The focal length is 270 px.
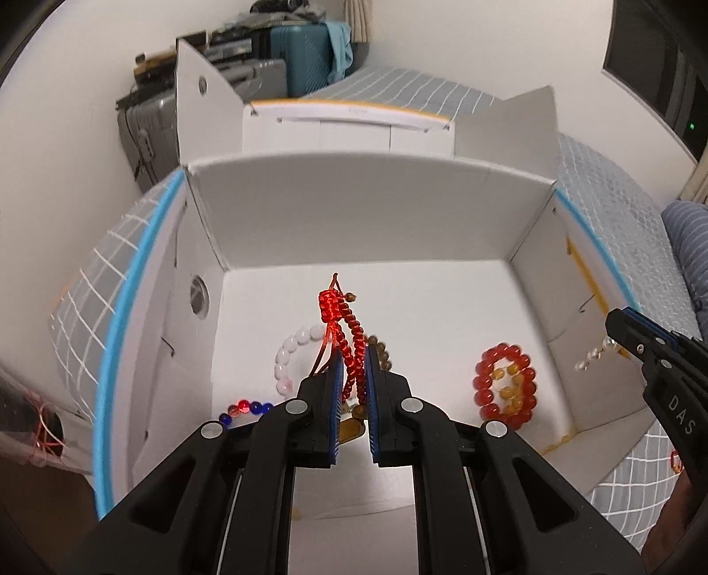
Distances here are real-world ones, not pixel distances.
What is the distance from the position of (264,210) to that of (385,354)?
0.148 metres

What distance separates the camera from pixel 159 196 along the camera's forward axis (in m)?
0.133

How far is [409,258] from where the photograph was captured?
272 mm

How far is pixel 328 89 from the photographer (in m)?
0.683

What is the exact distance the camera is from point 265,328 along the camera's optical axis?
21.9 centimetres

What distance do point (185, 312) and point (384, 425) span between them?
15.5cm

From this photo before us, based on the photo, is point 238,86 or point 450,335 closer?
point 450,335

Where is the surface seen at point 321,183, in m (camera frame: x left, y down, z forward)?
(0.022, -0.078, 0.188)

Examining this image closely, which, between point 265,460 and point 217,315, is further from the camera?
point 217,315

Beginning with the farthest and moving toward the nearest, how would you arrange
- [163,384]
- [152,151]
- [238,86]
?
[238,86] → [152,151] → [163,384]

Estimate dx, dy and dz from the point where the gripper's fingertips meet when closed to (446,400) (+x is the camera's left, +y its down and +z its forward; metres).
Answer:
(-0.076, 0.054, 0.065)

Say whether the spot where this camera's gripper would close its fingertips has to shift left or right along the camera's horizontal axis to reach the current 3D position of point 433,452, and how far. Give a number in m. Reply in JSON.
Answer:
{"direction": "right", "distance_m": 0.020}

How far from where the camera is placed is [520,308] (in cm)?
25.3

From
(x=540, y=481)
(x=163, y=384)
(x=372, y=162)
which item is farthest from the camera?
(x=372, y=162)

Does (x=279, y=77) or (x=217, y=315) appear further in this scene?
(x=279, y=77)

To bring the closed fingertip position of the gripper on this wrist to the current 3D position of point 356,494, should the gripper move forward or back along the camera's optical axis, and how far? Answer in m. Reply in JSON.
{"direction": "forward", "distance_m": 0.022}

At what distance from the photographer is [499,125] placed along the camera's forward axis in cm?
27.3

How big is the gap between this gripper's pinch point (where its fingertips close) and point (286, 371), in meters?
0.090

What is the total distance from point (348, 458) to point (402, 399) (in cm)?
12.2

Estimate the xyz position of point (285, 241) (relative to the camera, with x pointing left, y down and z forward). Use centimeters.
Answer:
(5.8, -4.3, 23.0)

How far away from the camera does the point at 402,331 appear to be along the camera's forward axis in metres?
0.229

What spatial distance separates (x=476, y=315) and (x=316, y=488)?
206 mm

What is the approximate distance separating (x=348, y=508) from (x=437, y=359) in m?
0.140

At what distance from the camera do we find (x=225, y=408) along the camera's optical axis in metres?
0.178

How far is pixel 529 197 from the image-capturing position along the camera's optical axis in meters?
0.214

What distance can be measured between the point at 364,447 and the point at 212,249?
205 mm

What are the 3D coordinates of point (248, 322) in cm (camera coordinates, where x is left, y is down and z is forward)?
(8.8, 2.8, 22.0)
